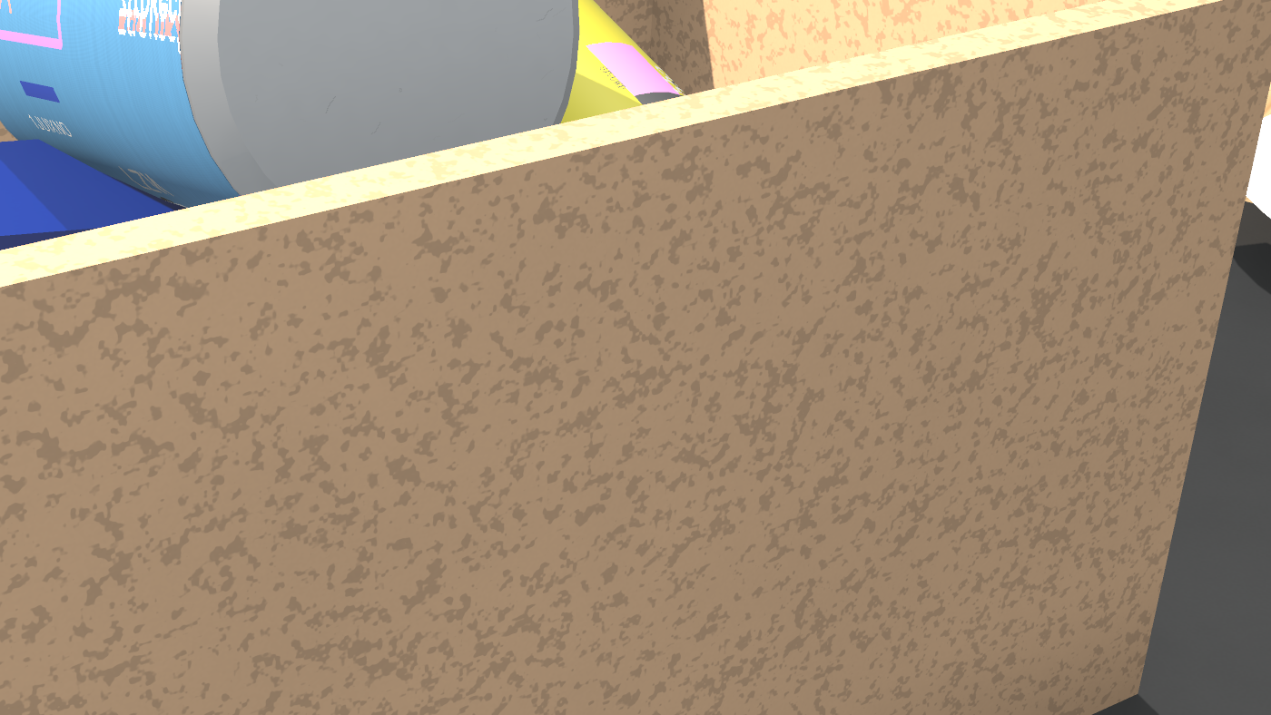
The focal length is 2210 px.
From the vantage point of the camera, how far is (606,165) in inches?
13.29

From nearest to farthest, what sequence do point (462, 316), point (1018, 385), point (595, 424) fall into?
point (462, 316) → point (595, 424) → point (1018, 385)

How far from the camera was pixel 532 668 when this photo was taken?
14.95 inches

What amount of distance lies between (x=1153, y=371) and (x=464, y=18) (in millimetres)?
167

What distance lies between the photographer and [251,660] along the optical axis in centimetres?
34.2

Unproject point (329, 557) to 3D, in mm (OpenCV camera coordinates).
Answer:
(-47, 31, 341)

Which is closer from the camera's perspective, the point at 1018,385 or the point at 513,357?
the point at 513,357

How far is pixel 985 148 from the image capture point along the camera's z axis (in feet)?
1.266

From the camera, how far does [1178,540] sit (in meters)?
0.555

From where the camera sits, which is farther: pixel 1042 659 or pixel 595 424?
pixel 1042 659

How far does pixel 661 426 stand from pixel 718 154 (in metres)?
0.049

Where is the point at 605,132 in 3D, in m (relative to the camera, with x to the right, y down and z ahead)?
(-0.005, -0.035, 0.339)

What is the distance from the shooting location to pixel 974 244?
1.299 ft

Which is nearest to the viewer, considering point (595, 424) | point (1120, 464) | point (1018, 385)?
point (595, 424)

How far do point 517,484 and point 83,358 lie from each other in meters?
0.083

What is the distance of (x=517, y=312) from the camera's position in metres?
0.341

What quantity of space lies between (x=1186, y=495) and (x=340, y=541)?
0.298m

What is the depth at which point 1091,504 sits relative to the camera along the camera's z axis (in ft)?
1.493

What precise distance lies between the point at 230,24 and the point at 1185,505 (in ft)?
1.048

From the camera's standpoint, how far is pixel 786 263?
370 mm

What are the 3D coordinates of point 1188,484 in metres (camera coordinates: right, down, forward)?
(0.145, 0.033, 0.577)

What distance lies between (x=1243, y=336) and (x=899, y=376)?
0.280 metres

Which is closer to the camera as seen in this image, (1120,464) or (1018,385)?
(1018,385)
